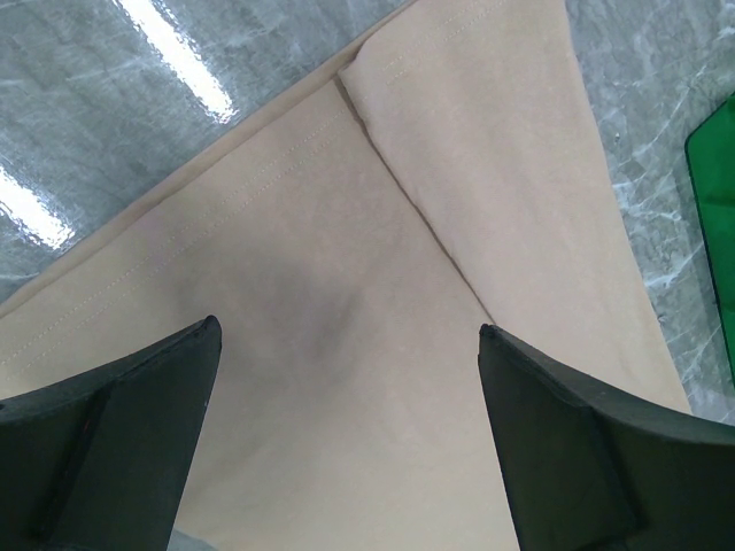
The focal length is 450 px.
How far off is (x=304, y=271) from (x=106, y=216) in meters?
0.091

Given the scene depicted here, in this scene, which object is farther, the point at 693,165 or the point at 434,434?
the point at 693,165

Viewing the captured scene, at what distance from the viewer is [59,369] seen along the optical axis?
0.193 metres

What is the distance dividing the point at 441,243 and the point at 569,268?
0.368 feet

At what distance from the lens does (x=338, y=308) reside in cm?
24.3

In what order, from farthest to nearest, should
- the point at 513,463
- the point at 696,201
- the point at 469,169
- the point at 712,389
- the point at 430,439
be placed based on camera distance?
1. the point at 712,389
2. the point at 696,201
3. the point at 430,439
4. the point at 469,169
5. the point at 513,463

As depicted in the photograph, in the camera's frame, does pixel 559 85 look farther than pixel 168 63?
Yes

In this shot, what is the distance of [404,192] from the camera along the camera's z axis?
0.241 meters

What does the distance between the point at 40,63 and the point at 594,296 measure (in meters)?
0.348

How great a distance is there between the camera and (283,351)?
23.7 cm

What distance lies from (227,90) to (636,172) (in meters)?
0.280

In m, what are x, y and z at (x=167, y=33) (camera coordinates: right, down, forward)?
(-0.078, -0.096, 0.175)

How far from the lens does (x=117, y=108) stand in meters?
0.175

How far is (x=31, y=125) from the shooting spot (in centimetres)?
16.6

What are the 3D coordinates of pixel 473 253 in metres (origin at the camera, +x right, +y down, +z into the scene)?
(0.065, -0.015, 0.272)

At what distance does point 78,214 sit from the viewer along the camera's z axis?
0.591ft

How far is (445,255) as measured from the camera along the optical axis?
0.263 metres

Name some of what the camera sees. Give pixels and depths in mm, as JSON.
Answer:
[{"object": "tan cloth", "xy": [379, 230], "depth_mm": 240}]
